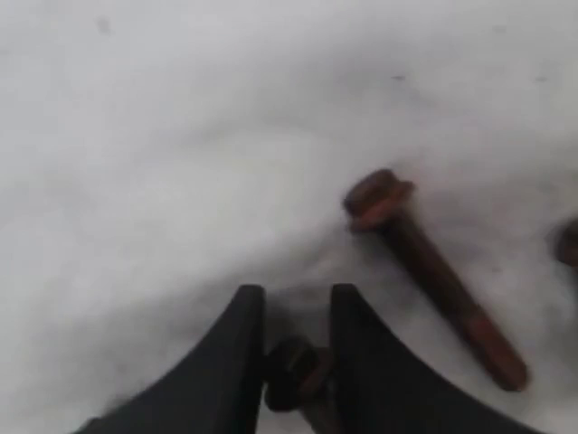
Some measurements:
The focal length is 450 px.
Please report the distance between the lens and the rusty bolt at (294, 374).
11.2 cm
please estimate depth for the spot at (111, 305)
13.4 cm
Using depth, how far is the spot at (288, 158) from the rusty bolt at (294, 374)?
6.0 cm
